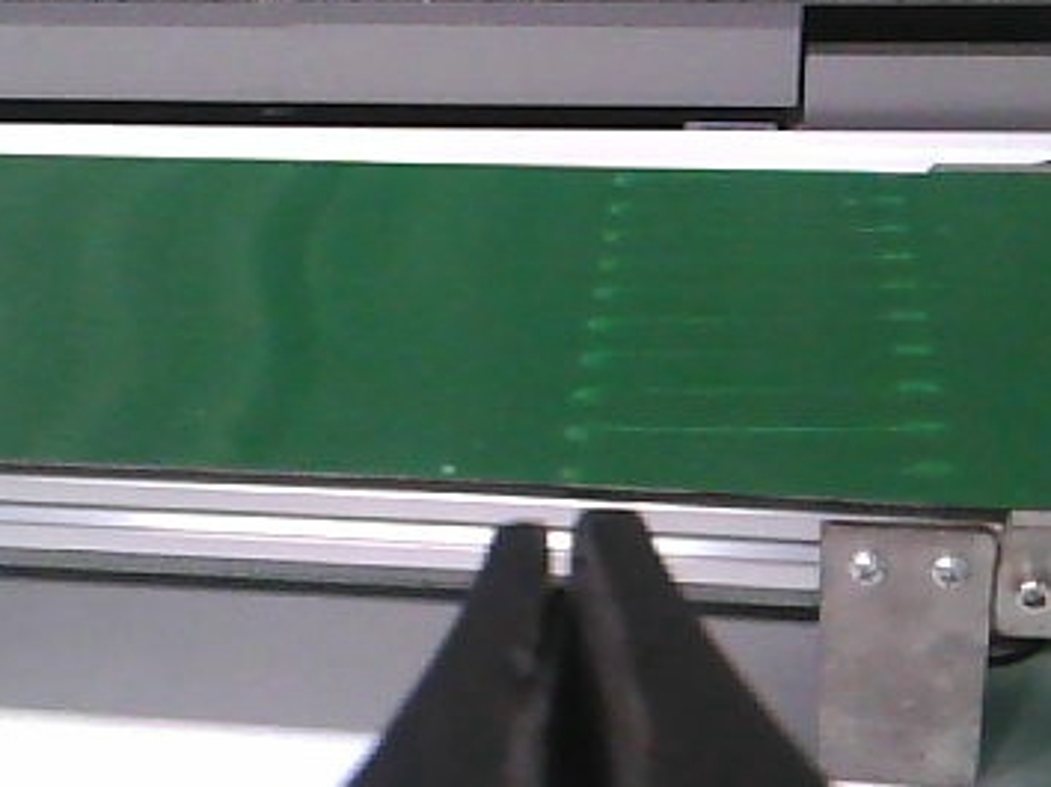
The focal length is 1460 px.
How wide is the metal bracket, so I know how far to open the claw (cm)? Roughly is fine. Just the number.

3

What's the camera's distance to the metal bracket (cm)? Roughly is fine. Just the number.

30

